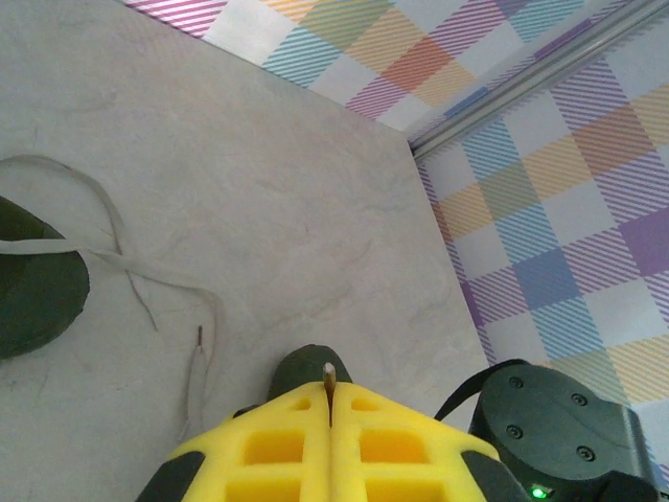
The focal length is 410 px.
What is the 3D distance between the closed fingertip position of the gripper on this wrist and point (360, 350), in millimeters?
386

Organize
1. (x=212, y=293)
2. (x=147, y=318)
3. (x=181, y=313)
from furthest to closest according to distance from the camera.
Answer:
(x=212, y=293), (x=181, y=313), (x=147, y=318)

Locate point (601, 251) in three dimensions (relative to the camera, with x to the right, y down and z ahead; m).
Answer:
(0.445, -0.001, 0.663)

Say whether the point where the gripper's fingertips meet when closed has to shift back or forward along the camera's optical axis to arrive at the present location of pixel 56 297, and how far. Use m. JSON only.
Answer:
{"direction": "forward", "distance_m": 0.143}

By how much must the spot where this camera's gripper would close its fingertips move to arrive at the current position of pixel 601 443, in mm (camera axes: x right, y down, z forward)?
(112, 44, 74)

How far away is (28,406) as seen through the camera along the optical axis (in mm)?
238

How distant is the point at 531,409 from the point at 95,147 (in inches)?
13.85

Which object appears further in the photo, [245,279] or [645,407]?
[645,407]

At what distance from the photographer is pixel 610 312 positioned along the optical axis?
0.650 metres

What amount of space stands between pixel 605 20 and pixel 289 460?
2.757ft

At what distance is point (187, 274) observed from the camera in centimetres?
34.7

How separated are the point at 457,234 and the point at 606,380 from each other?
0.351m

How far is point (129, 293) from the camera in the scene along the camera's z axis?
0.305 metres

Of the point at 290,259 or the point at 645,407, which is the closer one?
the point at 290,259

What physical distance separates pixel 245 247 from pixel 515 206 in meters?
0.557

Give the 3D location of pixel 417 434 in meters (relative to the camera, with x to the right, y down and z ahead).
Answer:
(0.015, 0.031, 0.070)

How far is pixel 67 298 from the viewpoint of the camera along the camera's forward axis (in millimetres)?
240

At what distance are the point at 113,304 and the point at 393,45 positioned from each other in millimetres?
503

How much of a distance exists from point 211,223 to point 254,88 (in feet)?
0.731

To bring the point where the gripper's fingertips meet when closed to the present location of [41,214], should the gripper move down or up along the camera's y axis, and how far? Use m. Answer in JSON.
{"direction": "up", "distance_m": 0.061}

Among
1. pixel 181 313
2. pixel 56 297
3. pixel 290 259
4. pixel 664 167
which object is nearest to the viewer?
pixel 56 297

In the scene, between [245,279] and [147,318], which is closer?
[147,318]

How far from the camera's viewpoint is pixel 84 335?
273 millimetres

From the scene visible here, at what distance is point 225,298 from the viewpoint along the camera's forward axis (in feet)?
1.198

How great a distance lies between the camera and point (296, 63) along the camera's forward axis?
0.558 metres

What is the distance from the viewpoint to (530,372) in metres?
0.198

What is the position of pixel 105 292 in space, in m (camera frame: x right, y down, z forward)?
(-0.160, 0.029, 0.293)
